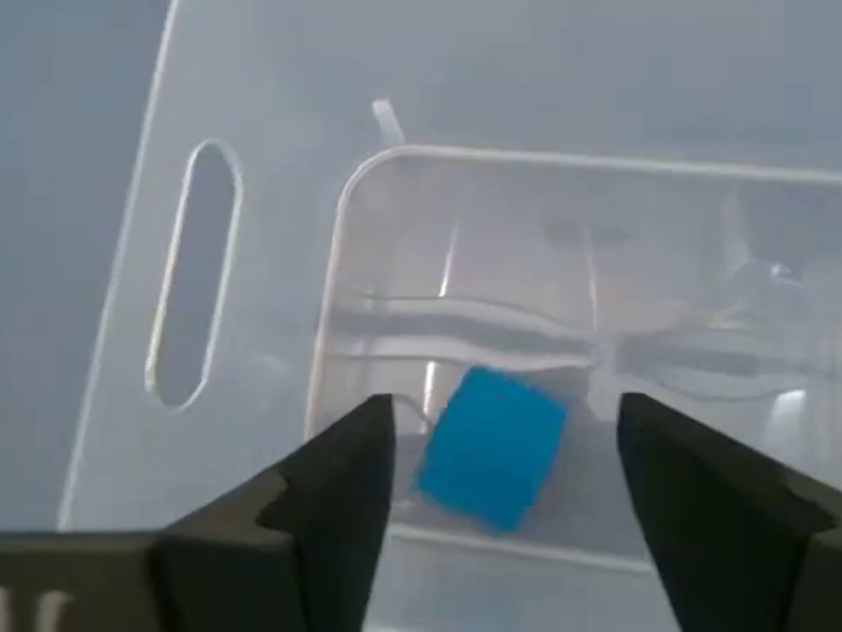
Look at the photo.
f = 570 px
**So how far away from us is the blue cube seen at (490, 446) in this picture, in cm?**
15.4 centimetres

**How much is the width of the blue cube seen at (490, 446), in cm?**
3.4 centimetres

